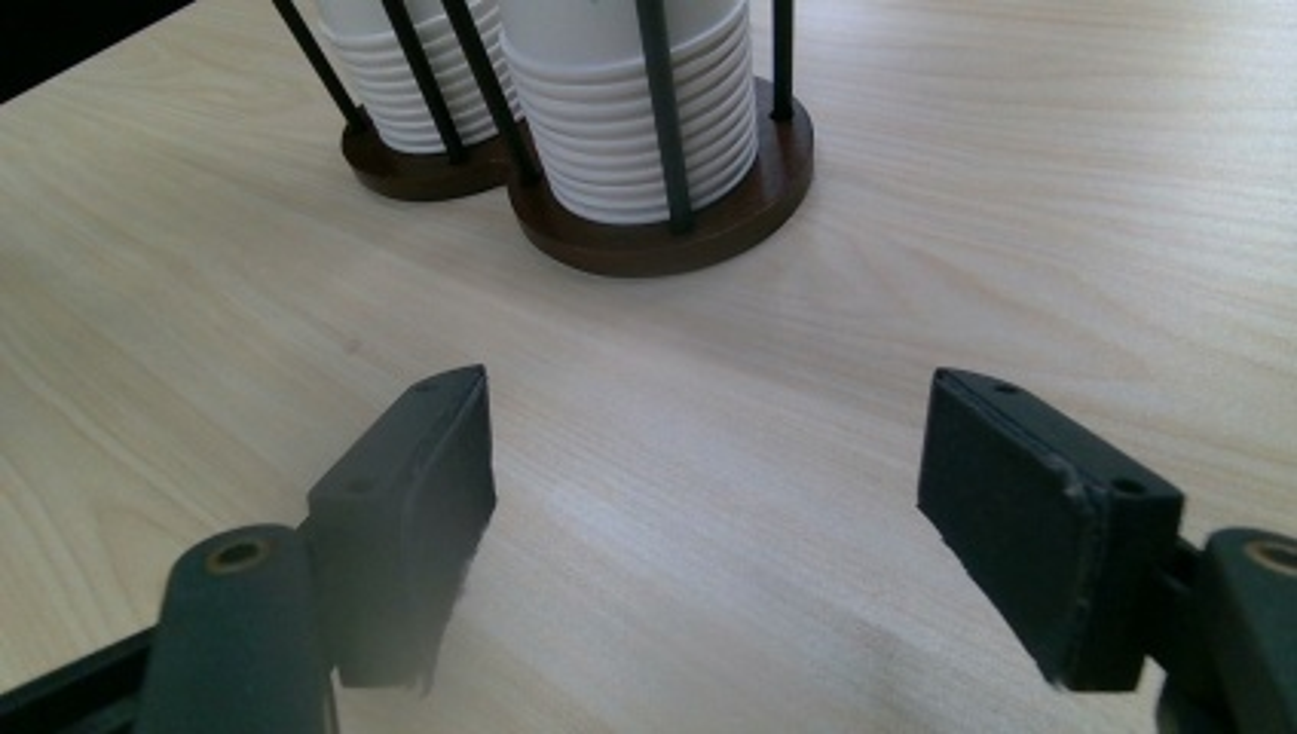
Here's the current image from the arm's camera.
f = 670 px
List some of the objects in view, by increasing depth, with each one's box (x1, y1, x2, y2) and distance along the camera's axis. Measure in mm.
white paper cup stack: [499, 0, 759, 226]; 171 mm
brown wooden cup holder: [508, 80, 814, 278]; 213 mm
white paper cup stack: [318, 0, 520, 153]; 223 mm
brown wooden cup holder: [340, 122, 511, 202]; 248 mm

